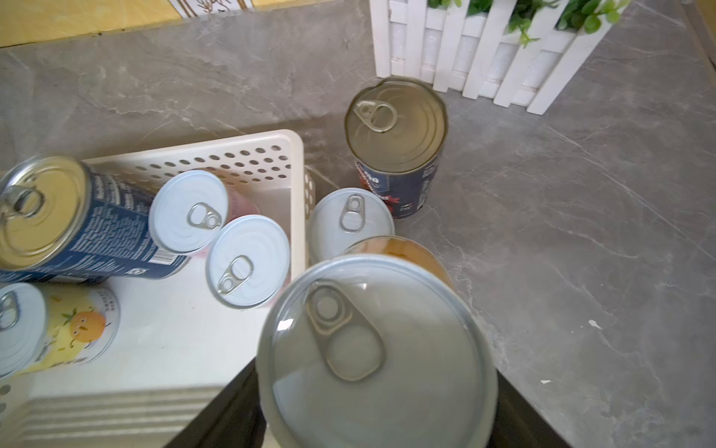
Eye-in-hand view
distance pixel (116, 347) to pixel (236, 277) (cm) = 18.7
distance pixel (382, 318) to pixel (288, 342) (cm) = 3.3
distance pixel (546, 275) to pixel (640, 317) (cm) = 8.3
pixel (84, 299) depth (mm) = 252
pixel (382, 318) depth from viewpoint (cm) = 7.9
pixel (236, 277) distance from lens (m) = 0.211
